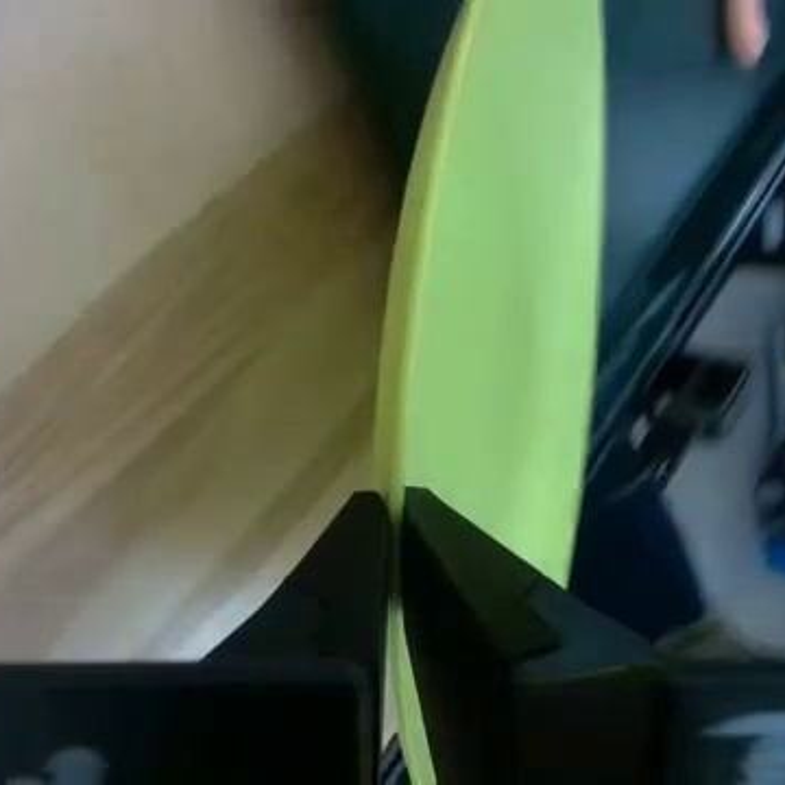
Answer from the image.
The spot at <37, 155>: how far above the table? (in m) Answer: 0.000
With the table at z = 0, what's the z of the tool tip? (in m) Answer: 0.111
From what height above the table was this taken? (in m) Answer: 0.178
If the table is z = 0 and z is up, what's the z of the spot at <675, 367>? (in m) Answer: 0.018
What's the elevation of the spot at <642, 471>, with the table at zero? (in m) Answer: 0.027
